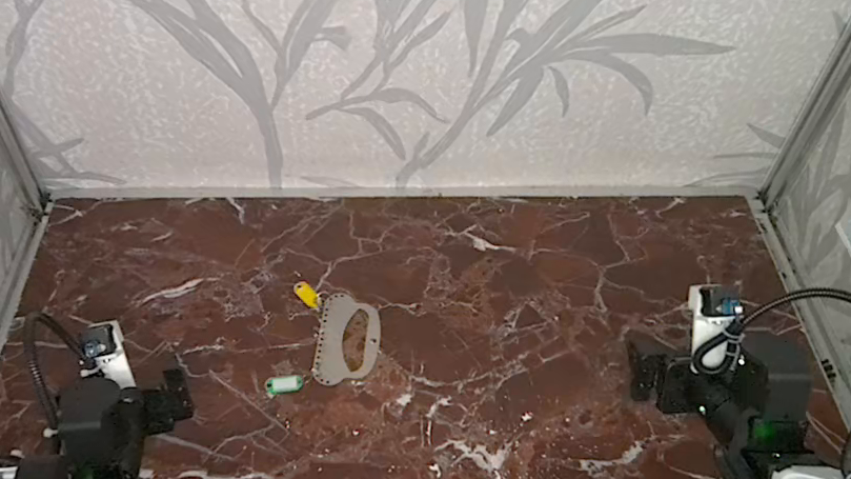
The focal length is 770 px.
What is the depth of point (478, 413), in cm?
99.5
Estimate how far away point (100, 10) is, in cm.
102.5
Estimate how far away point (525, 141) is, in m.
1.218
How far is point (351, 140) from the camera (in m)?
1.206
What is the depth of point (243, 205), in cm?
122.3
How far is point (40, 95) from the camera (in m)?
1.125
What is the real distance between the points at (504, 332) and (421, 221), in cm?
23.2
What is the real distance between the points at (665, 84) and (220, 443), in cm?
80.7
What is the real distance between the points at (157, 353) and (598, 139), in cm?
73.8
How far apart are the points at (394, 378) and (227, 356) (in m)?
0.229
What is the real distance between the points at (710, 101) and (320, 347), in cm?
68.6
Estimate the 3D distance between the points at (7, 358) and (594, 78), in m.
0.911
